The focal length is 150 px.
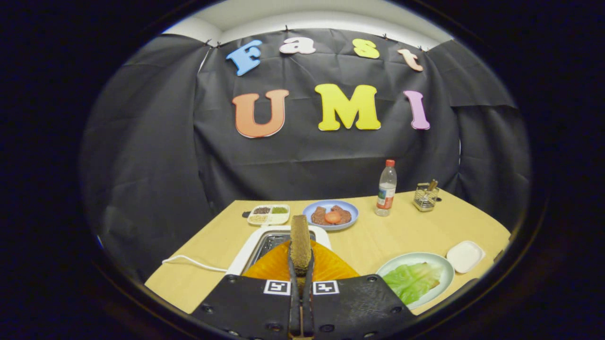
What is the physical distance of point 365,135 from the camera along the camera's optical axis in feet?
2.526

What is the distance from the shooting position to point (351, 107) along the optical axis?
2.419 feet

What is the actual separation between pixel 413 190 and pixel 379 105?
0.666 meters

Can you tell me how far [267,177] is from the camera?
0.790 m

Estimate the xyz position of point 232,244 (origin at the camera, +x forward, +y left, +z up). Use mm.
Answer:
(372, 225, -249)

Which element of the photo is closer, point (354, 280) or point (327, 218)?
point (354, 280)

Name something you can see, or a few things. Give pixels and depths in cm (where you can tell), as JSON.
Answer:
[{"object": "bottle", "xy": [386, 187], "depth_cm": 48.2}, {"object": "worktop", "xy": [387, 231], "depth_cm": 40.5}, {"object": "bench", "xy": [406, 231], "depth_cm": 38.0}, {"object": "toaster", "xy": [250, 252], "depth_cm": 16.0}, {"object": "plate", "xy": [442, 261]}, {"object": "bread slice", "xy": [300, 242], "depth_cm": 10.5}]

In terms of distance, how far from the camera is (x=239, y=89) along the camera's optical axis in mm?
684

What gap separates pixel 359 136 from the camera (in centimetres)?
77.2

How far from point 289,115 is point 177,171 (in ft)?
2.173

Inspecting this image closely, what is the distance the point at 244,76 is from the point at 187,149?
0.582m

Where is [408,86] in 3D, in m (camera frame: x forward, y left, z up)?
(0.670, -0.676, 0.661)

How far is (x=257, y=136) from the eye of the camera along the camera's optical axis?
747mm

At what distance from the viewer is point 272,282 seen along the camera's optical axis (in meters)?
0.061

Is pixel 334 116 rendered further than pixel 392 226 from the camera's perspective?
Yes

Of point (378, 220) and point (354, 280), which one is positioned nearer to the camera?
point (354, 280)

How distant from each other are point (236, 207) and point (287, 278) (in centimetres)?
67.3

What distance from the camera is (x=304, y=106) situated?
0.735 meters
